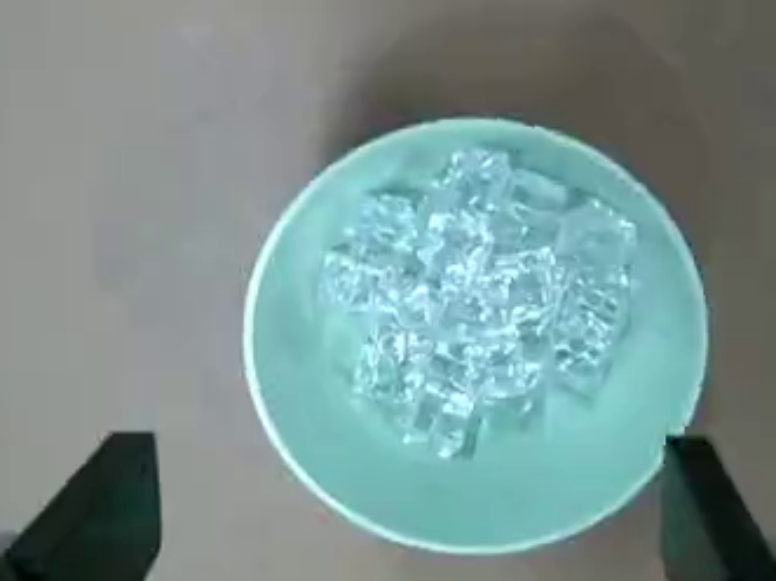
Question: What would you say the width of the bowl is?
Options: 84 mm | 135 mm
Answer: 135 mm

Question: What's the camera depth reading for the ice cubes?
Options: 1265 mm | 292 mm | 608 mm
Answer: 292 mm

